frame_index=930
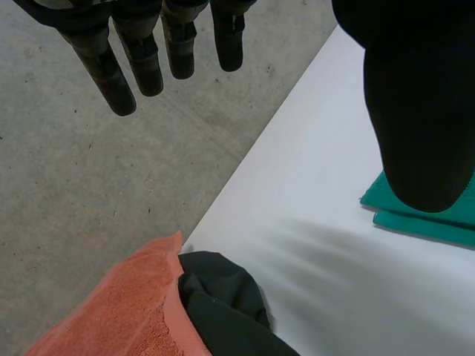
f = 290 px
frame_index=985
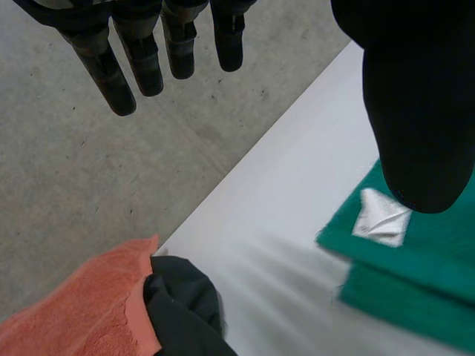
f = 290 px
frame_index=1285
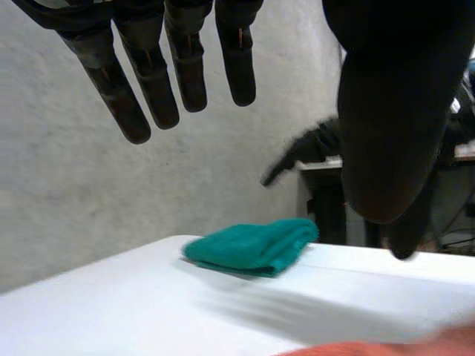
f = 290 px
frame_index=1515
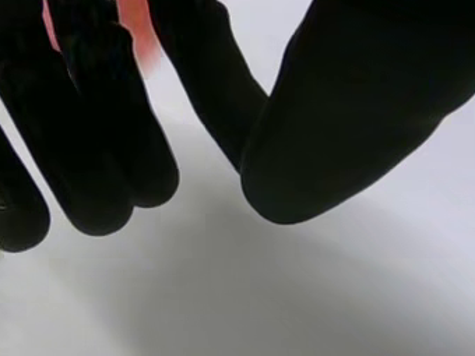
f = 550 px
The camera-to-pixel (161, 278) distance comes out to 228 mm.
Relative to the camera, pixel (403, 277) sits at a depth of 209 mm.
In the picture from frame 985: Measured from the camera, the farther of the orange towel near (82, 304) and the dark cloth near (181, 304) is the orange towel.
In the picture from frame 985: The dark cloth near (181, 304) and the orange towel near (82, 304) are 136 mm apart.
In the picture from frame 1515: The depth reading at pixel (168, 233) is 237 mm.
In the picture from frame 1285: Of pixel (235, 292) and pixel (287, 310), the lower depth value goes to pixel (287, 310).
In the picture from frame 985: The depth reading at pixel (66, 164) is 555 mm.
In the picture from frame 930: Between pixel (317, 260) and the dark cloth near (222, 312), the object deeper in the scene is pixel (317, 260).
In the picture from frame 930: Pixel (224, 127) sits 643 mm from the camera.
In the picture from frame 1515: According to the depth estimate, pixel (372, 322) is 199 mm from the camera.
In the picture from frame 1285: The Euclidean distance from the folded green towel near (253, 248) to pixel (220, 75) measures 790 mm.
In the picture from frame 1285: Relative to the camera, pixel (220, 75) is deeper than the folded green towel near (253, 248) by 612 mm.
